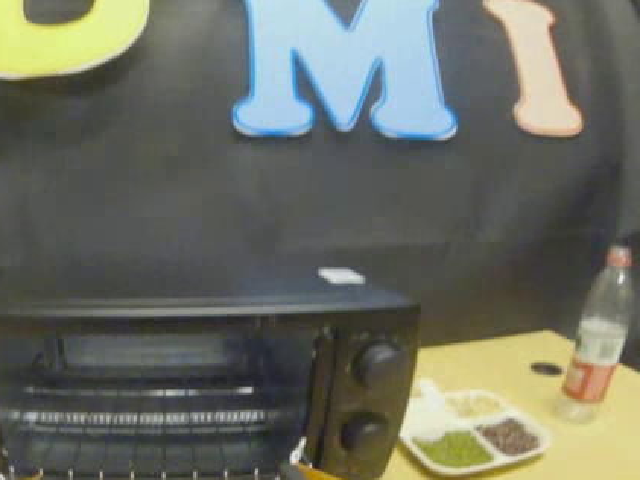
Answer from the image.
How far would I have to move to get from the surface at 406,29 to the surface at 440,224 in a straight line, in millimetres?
I get 325 mm.

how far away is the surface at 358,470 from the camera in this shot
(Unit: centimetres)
I'd say 31.8 cm.

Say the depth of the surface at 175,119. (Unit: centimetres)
About 56.8 cm.

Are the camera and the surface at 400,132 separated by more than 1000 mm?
Nope.

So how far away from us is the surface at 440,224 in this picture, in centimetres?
Estimated at 68.0 cm.

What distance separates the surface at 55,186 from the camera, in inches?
About 20.7 in from the camera.

